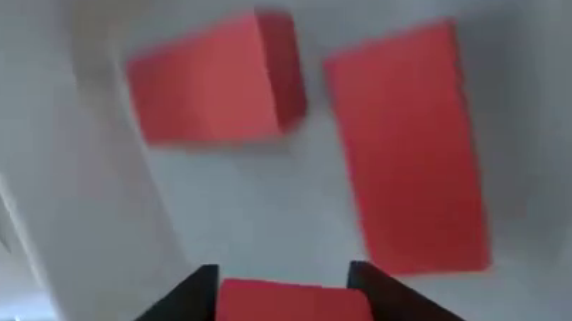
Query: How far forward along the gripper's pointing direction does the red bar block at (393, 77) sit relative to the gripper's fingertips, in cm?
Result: 2.6 cm.
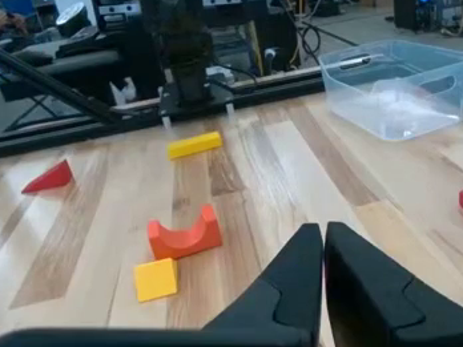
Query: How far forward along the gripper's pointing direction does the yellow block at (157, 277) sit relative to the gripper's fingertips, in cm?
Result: 20.1 cm.
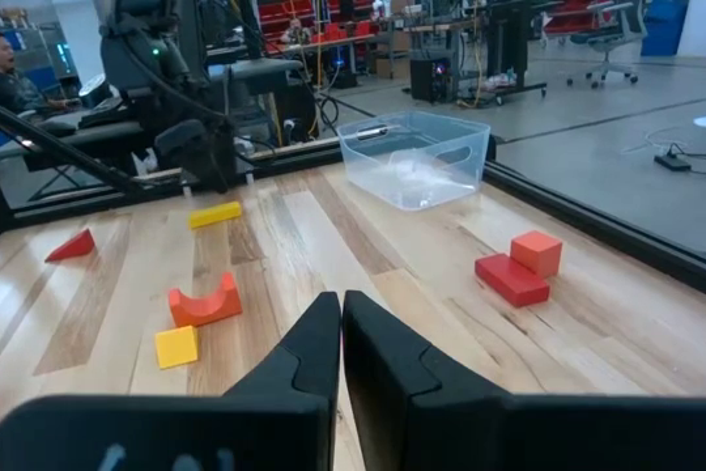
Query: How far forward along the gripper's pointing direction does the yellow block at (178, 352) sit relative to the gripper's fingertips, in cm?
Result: 19.6 cm.
